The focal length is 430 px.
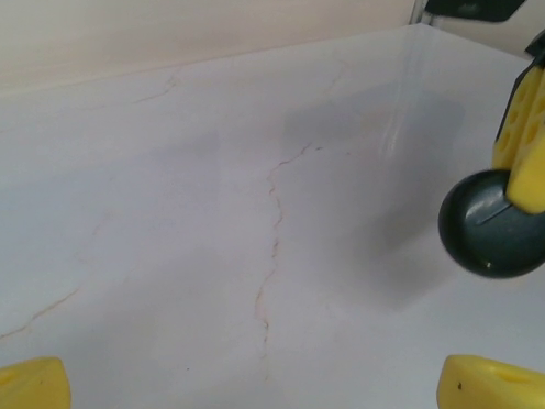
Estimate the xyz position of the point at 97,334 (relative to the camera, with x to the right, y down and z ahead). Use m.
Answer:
(-0.090, 0.067, 0.214)

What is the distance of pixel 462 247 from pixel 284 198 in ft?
0.477

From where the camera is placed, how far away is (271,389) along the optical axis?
0.658 ft

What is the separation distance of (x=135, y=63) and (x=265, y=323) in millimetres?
392

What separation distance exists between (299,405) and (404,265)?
0.118 m

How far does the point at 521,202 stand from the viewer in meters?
0.191

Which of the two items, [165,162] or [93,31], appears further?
[93,31]

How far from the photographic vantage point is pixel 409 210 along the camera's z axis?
1.047ft

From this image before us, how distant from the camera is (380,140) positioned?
400 millimetres

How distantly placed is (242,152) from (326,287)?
155 millimetres

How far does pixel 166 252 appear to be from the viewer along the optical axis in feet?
0.867

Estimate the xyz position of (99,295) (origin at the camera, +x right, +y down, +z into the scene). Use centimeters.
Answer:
(-9.7, 5.1, 23.4)

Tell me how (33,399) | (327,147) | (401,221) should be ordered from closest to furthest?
(33,399)
(401,221)
(327,147)

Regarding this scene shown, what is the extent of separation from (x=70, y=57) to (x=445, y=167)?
0.395 metres

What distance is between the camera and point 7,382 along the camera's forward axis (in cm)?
7.8

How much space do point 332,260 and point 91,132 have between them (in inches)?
9.47

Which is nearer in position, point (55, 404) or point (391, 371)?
point (55, 404)

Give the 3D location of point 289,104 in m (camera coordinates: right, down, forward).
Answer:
(0.017, -0.100, 0.442)

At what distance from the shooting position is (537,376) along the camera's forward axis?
81 mm

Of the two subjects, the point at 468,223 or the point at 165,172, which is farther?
the point at 165,172

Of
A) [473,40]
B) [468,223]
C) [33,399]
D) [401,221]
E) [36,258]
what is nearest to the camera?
[33,399]

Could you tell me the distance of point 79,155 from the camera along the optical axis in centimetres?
34.2

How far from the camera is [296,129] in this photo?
0.403 metres
